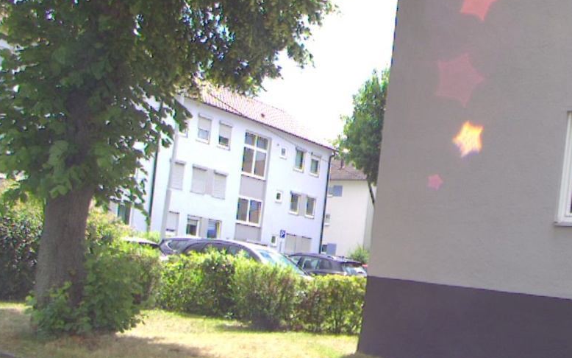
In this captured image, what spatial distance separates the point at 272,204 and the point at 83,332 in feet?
118

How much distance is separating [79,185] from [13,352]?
7.00 ft

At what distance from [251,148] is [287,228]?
17.8ft

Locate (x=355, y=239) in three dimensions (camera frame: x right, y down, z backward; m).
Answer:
(6.30, 5.20, -65.92)

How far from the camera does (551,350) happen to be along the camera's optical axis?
863cm

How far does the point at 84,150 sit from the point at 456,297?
522cm

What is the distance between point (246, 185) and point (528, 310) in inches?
1388

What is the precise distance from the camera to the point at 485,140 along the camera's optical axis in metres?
9.82

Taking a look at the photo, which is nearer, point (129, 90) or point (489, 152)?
point (489, 152)

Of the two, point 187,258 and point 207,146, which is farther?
point 207,146

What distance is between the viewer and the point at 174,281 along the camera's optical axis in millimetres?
16017

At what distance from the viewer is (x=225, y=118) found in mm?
42391

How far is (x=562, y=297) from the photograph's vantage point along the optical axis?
28.4 feet

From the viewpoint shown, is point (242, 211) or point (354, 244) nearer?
point (242, 211)

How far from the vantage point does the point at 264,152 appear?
4486cm

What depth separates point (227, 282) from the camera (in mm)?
14899

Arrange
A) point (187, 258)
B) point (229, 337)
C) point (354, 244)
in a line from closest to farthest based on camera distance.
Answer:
point (229, 337), point (187, 258), point (354, 244)

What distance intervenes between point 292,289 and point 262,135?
101ft

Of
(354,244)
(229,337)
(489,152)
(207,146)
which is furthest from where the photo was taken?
(354,244)

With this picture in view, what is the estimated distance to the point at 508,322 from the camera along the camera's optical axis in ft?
29.9

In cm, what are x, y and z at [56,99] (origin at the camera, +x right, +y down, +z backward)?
(-280, -90, -991)

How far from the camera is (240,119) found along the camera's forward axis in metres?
43.2

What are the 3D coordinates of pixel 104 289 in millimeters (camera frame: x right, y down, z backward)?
(-2282, 1377, -9644)
